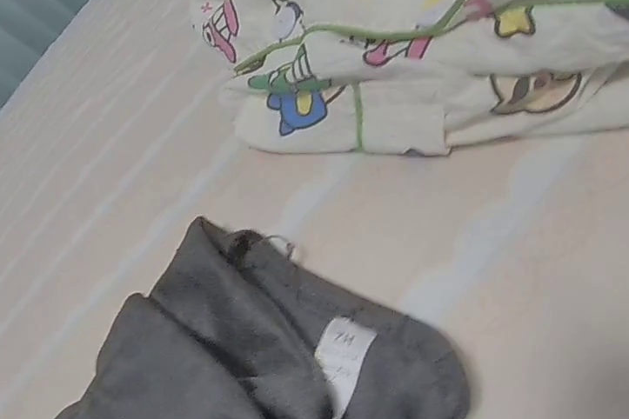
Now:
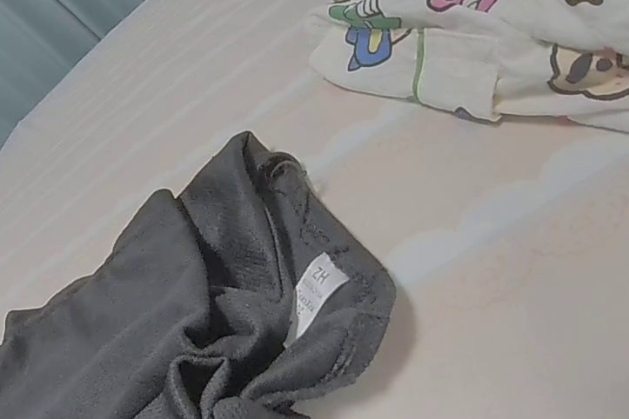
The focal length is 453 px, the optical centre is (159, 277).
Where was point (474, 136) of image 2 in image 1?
[431, 170]
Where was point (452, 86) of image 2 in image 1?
[399, 130]
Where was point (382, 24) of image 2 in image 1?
[311, 86]
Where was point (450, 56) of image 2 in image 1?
[390, 104]
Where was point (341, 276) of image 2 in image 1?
[368, 334]
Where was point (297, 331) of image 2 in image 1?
[341, 399]
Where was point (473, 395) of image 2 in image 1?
[539, 398]
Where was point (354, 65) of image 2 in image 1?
[286, 129]
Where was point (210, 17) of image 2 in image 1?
[91, 109]
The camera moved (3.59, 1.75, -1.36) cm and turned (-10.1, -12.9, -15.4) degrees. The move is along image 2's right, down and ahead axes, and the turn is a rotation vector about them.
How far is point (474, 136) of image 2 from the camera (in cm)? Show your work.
Match in image 1: (431, 170)
Lens distortion: too large to triangulate
Depth ≈ 13.3 cm
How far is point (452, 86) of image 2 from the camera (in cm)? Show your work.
Match in image 1: (399, 130)
Lens distortion: too large to triangulate
Depth ≈ 13.6 cm
